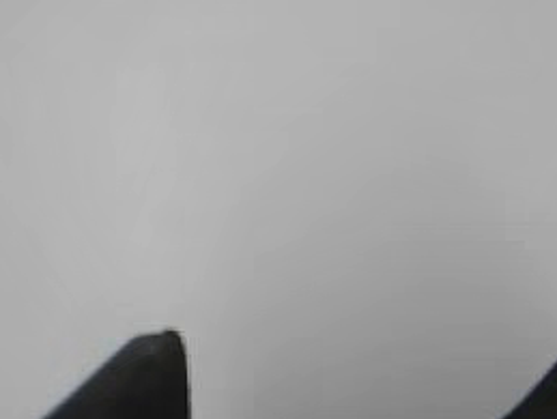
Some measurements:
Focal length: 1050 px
**If I'm looking through this camera, how far away is pixel (218, 168)?**
Roughly 31.9 cm from the viewpoint.

**If I'm looking through this camera, how far away is pixel (293, 71)?**
Roughly 32.5 cm from the viewpoint.

**If I'm looking through this camera, how far away is pixel (130, 91)?**
Roughly 32.5 cm from the viewpoint.

**If I'm looking through this camera, how far away is pixel (476, 344)?**
Roughly 30.6 cm from the viewpoint.

**If I'm looking through this camera, how far away is pixel (33, 359)?**
Roughly 30.8 cm from the viewpoint.

**If I'm looking through this camera, how far away is pixel (540, 18)?**
Roughly 32.7 cm from the viewpoint.

**Can you measure pixel (476, 344) to pixel (218, 168)?**
My estimate is 9.2 cm.

